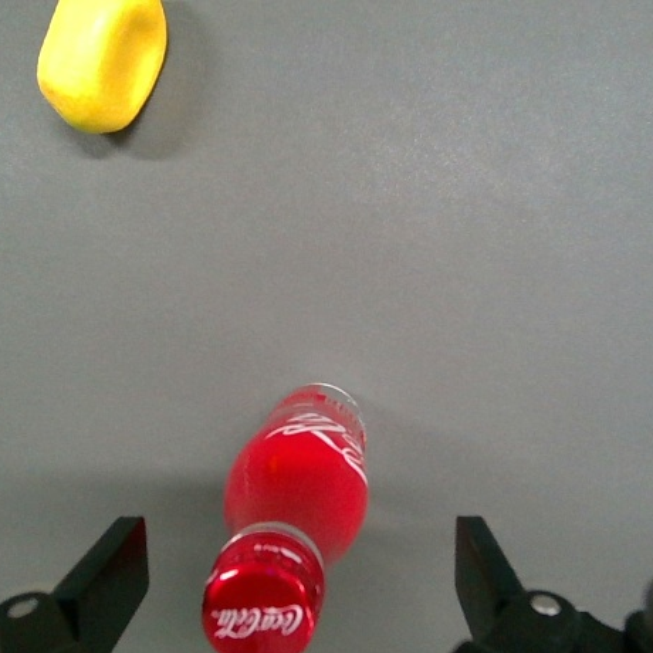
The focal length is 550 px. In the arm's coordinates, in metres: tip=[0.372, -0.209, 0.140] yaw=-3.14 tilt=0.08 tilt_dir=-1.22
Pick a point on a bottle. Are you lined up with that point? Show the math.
Bottle: pixel (290, 500)
Going straight down, the gripper lands at: (294, 529)
Gap right in the picture ≈ -0.001 m
Gap up in the picture ≈ 0.009 m
Picture right, in the arm's axes = (cos(yaw), sin(yaw)) = (cos(-3.14), sin(-3.14)) = (-1.000, -0.002)
Picture up, in the arm's axes = (-sin(yaw), cos(yaw)) = (0.002, -1.000)
Move = gap right · picture right + gap up · picture up = -0.001 · (-1.000, -0.002) + 0.009 · (0.002, -1.000) = (0.001, -0.009) m
Target = tip + move = (0.372, -0.209) + (0.001, -0.009) = (0.373, -0.218) m
Length of the move = √(0.001² + (-0.009)²) = 0.009 m
Lined up (within 0.02 m)? 0.009 < 0.02, so yes
